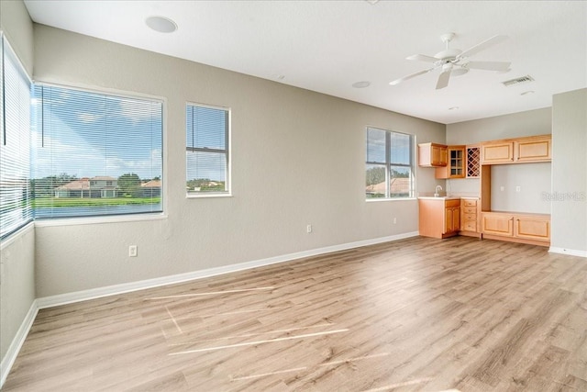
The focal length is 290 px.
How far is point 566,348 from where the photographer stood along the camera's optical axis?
2.21 metres

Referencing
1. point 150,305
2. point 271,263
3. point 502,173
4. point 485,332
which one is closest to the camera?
point 485,332

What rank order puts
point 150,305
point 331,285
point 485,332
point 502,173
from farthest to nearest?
point 502,173
point 331,285
point 150,305
point 485,332

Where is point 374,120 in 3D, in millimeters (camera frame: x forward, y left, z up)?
(6152, -1709, 1583)

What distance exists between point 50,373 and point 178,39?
3237 mm

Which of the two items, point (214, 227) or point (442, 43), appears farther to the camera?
point (214, 227)

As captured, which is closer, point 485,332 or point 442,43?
point 485,332

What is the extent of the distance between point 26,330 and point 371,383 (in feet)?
9.26

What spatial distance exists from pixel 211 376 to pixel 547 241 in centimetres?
668

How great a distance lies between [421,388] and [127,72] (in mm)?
4104

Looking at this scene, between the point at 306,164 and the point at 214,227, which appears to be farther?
the point at 306,164

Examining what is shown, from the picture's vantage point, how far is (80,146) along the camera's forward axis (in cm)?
319

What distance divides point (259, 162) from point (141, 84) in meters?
1.81

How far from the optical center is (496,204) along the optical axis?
6.93 meters

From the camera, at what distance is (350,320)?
268 cm

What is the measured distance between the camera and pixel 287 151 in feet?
15.6

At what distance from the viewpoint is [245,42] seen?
335 centimetres

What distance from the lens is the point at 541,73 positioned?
428 cm

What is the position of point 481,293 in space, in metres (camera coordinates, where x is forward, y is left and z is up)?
(3.33, -2.14, -1.11)

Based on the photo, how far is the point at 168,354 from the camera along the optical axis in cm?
218

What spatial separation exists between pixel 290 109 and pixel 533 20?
310 centimetres

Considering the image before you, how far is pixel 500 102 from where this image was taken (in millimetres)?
5809

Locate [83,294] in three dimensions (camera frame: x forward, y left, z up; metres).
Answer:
(3.17, 2.27, -1.07)
